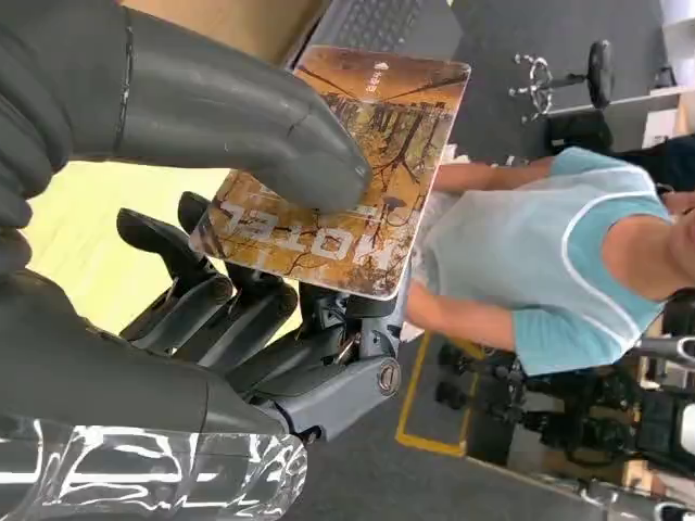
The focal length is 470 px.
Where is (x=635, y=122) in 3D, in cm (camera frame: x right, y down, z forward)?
(168.8, -81.1, 270.2)

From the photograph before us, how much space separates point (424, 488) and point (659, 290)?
178.6 centimetres

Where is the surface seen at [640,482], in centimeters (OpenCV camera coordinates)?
(126.9, 96.3, 198.4)

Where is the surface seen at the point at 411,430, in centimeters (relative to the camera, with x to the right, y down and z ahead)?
(28.4, 75.8, 207.8)

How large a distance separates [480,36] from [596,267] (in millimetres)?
1994

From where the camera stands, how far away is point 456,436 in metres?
2.411

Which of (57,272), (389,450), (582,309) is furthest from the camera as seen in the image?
(389,450)

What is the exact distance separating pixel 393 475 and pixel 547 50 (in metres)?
2.755

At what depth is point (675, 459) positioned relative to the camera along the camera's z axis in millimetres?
1556

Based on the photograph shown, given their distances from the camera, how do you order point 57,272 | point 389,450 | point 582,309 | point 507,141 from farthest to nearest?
point 507,141 > point 389,450 > point 582,309 > point 57,272

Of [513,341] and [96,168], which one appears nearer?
[96,168]

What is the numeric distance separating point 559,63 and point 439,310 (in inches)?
121.76

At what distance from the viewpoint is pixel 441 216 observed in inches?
39.31

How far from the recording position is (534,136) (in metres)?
2.955

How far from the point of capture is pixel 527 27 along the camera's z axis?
9.154 ft

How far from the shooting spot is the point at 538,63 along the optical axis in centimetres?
285.5

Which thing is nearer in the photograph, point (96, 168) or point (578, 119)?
point (96, 168)

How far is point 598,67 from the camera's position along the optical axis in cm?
243.2

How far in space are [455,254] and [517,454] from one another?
2338 millimetres

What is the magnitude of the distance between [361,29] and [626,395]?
5.836ft

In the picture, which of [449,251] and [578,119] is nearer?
[449,251]

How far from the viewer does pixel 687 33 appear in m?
5.336

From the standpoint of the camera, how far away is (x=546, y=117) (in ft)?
10.035
